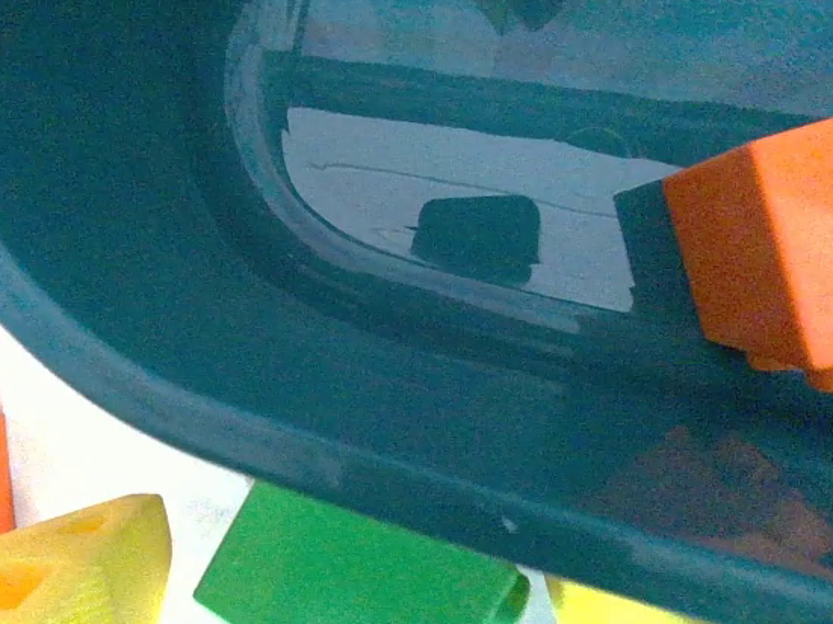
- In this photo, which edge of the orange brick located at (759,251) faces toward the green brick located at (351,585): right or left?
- Left
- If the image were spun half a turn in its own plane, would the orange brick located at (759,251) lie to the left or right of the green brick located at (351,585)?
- Left
